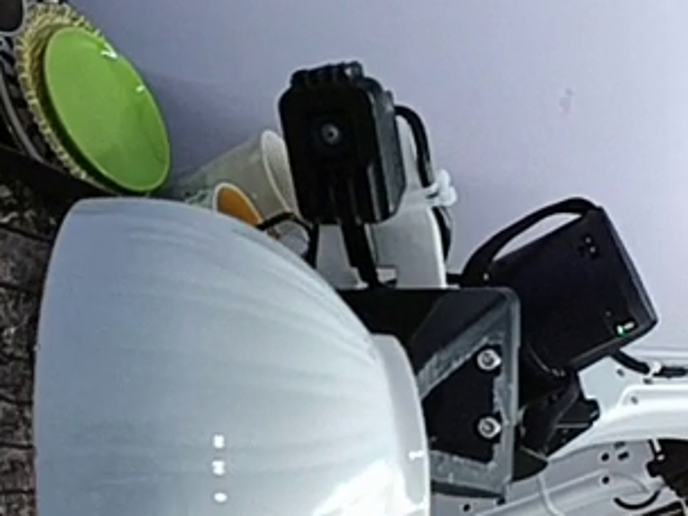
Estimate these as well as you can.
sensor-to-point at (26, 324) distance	0.480 metres
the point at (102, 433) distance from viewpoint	0.108 metres
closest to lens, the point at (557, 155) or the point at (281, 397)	the point at (281, 397)
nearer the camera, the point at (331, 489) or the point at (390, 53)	the point at (331, 489)
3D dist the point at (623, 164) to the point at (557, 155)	0.068 metres
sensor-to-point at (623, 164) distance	0.734 metres
